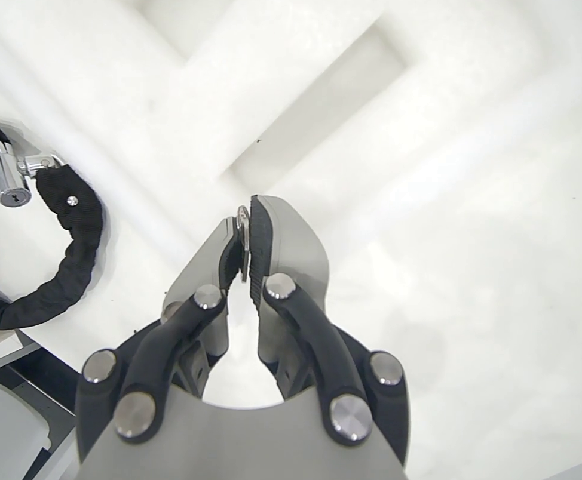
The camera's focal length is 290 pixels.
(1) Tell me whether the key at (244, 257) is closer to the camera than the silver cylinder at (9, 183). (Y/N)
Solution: Y
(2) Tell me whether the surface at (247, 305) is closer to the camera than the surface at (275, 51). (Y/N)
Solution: N
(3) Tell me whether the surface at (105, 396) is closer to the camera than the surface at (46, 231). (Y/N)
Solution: Y
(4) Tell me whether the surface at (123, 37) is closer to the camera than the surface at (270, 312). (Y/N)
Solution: N
